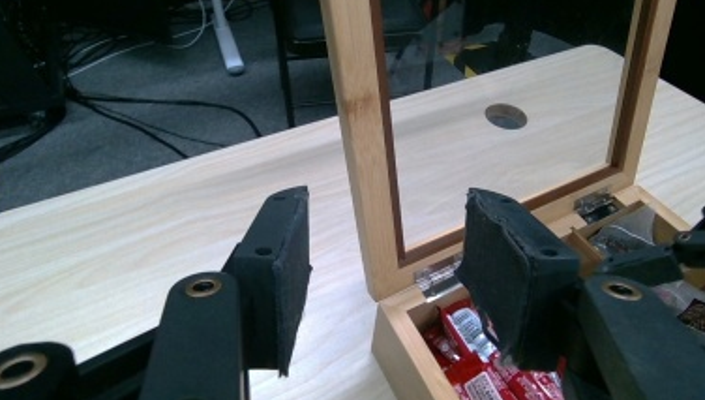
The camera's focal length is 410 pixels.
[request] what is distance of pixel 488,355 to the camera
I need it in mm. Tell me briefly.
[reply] Depth: 233 millimetres.
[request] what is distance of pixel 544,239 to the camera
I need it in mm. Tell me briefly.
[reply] Depth: 82 millimetres.
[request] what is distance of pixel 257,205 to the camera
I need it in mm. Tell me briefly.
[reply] Depth: 386 millimetres.
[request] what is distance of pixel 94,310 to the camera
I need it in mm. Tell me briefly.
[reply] Depth: 313 millimetres.
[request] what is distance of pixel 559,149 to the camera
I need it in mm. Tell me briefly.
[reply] Depth: 275 millimetres.
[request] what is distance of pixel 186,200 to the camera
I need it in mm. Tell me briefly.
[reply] Depth: 389 millimetres.
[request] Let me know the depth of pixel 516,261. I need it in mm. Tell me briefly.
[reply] About 79 millimetres from the camera.
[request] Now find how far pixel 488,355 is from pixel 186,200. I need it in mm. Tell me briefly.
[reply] That's roughly 298 millimetres.
